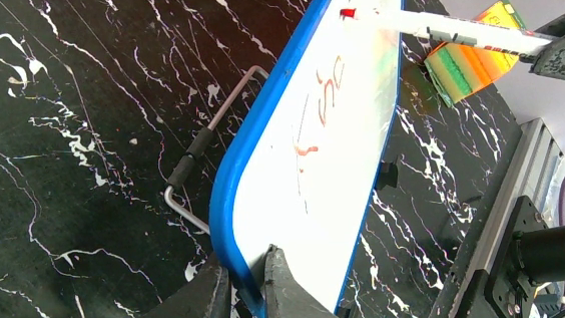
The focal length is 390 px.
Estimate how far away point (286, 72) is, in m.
0.127
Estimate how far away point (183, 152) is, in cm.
28.0
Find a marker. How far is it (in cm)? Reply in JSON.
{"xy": [523, 43], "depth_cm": 17.2}
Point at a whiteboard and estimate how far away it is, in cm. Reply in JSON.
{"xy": [296, 176], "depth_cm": 15.3}
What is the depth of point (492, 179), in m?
0.519
